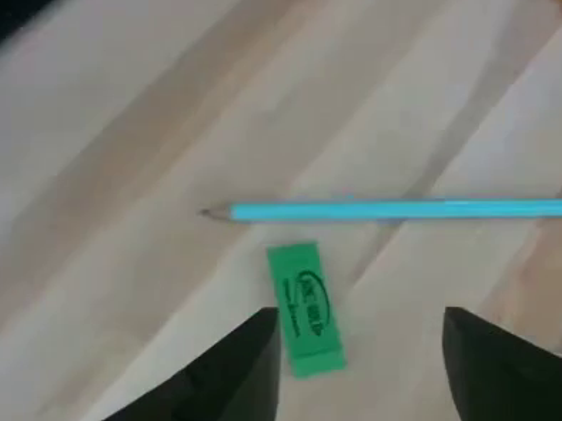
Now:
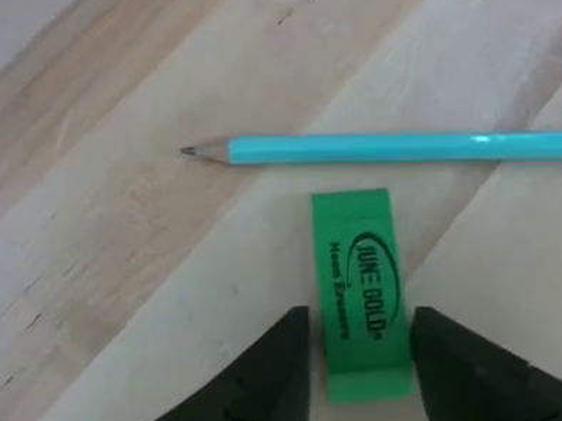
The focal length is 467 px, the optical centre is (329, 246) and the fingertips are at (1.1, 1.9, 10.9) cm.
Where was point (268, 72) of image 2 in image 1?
[257, 158]
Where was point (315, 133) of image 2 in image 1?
[288, 201]
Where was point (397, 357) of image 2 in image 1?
[335, 344]
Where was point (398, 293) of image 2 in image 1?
[328, 307]
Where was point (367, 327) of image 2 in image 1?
[311, 329]
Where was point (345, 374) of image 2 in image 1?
[299, 358]
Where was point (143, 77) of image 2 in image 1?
[175, 162]
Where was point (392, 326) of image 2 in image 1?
[327, 327]
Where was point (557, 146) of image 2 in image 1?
[441, 209]
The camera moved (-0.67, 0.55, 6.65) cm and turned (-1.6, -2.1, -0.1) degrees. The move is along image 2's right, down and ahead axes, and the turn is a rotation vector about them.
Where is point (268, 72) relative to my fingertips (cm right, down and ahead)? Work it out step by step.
Match in image 1: (257, 158)
Lens distortion: small
Corrected for the turn = (257, 158) rotated by (1.6, 2.1, 0.1) degrees = (274, 145)
Parallax in y = 145 - 72 = 73 px
Pixels from centre = 145 - 246 = -101 px
Depth = (focal length * move down - pixels from centre * move ahead) / parallax = (467 * 0.55 - (-101) * 6.65) / 73 = (256.85 - (-671.65)) / 73 = 928.5 / 73 = 12.7 cm
Right of the camera = (x - centre x) * depth / focal length = (268 - 329) * 12.7 / 467 = -1.7 cm
Down from the camera = (y - centre y) * depth / focal length = (72 - 246) * 12.7 / 467 = -4.7 cm
From the fingertips = (right, down, depth) - fingertips = (-1.7, -4.7, 12.7) - (1.1, 1.9, 10.9) = (-2.8, -6.6, 1.8) cm
Would closing now pinch that exact spot? no
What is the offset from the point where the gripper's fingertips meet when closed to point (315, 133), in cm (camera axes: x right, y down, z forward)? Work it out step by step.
Match in image 1: (288, 201)
Lens distortion: small
Corrected for the turn = (288, 201) rotated by (1.6, 2.1, 0.1) degrees = (305, 188)
Parallax in y = 188 - 133 = 55 px
Pixels from centre = 188 - 246 = -58 px
Depth = (focal length * move down - pixels from centre * move ahead) / parallax = (467 * 0.55 - (-58) * 6.65) / 55 = (256.85 - (-385.7)) / 55 = 642.55 / 55 = 11.7 cm
Right of the camera = (x - centre x) * depth / focal length = (315 - 329) * 11.7 / 467 = -0.4 cm
Down from the camera = (y - centre y) * depth / focal length = (133 - 246) * 11.7 / 467 = -2.8 cm
From the fingertips = (right, down, depth) - fingertips = (-0.4, -2.8, 11.7) - (1.1, 1.9, 10.9) = (-1.5, -4.7, 0.8) cm
Would closing now pinch that exact spot? no
